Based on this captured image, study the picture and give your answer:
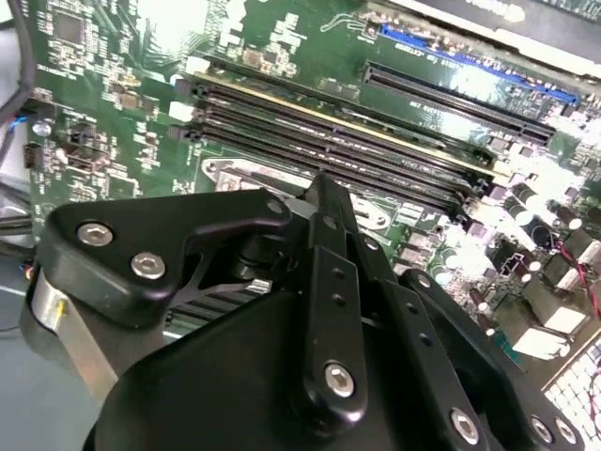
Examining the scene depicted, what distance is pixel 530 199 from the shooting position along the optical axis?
0.182 m

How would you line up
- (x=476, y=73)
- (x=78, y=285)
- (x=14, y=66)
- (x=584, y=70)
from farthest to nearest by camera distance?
(x=14, y=66) → (x=476, y=73) → (x=584, y=70) → (x=78, y=285)

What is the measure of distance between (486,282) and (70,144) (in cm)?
23.8

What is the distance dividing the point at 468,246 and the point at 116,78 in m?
0.200

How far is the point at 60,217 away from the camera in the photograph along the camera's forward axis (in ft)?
0.233

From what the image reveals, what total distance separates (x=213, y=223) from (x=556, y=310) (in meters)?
0.188

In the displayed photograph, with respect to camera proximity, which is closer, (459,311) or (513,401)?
(513,401)

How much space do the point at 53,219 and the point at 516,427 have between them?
0.102 metres

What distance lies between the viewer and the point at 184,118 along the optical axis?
6.43 inches

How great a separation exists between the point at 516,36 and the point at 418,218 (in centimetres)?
11.4

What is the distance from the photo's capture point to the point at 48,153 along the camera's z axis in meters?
0.196

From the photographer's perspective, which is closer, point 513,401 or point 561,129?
point 513,401

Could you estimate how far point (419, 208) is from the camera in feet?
0.644

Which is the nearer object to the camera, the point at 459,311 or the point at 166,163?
the point at 459,311

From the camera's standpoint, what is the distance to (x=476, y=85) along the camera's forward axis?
6.50 inches

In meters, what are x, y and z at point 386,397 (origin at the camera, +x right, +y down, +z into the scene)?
(0.017, 0.034, 0.072)

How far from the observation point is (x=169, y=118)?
0.182 metres

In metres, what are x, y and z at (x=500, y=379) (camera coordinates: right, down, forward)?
(0.048, 0.037, 0.088)

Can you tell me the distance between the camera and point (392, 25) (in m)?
0.149

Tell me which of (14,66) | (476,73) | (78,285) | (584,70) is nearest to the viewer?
(78,285)

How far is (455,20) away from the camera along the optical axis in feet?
0.309

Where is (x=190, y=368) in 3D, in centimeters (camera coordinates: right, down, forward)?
(-1.8, 2.4, 6.0)

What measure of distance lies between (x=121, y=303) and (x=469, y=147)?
0.164 metres
